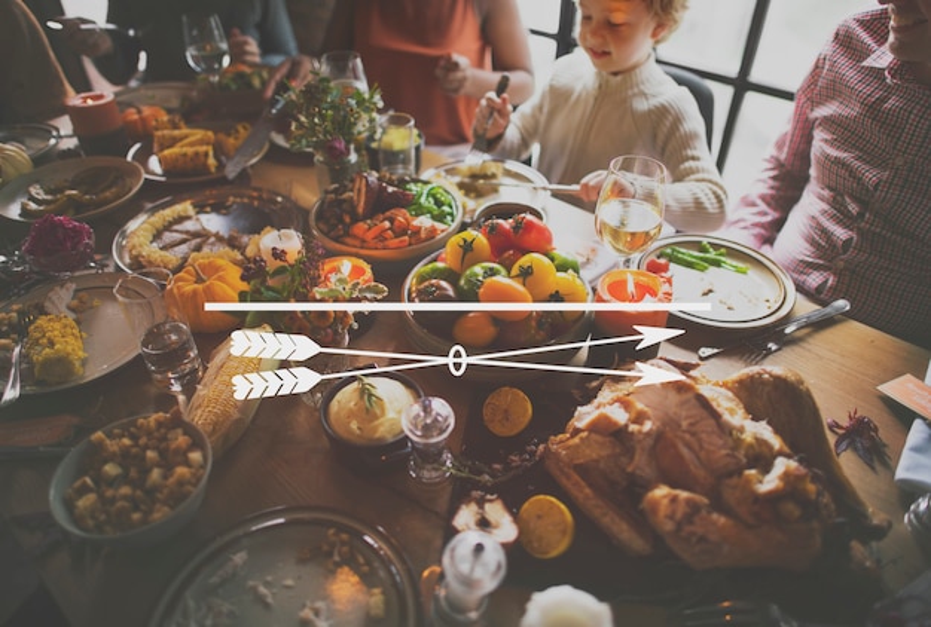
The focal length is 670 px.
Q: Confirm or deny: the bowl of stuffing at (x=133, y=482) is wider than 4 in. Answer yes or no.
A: Yes
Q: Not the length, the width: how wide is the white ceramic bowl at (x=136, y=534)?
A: 5.9 in
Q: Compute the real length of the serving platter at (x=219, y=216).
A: 12.5 in
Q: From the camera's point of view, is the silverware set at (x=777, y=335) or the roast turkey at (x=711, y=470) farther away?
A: The silverware set
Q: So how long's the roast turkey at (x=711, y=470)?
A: 13.6 in
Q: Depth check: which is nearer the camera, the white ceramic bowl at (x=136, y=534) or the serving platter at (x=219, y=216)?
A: The white ceramic bowl
